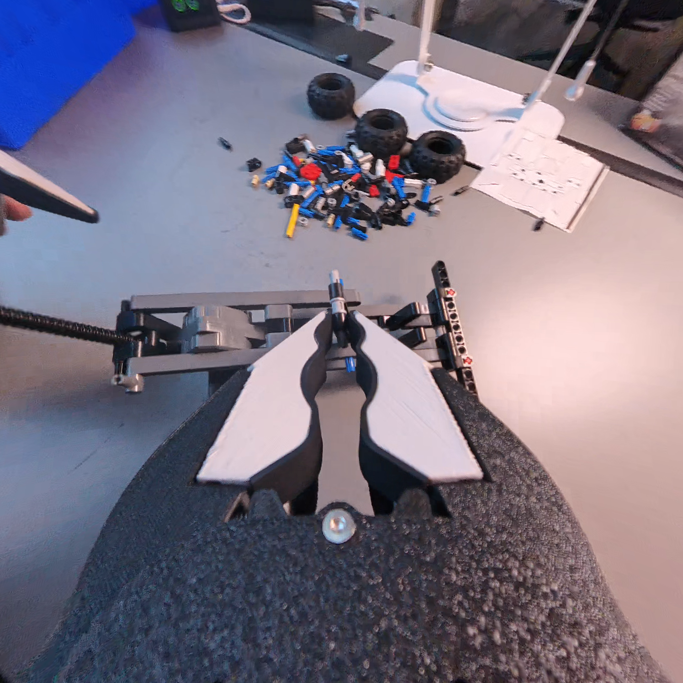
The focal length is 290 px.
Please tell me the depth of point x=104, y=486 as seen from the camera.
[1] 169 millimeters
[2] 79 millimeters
[1]

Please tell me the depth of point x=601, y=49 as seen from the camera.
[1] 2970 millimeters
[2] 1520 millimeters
[2]

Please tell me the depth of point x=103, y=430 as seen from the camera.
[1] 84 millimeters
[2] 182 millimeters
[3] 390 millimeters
[2]

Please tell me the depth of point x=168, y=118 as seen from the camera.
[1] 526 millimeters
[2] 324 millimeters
[2]

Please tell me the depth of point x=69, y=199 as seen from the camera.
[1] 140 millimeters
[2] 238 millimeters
[1]

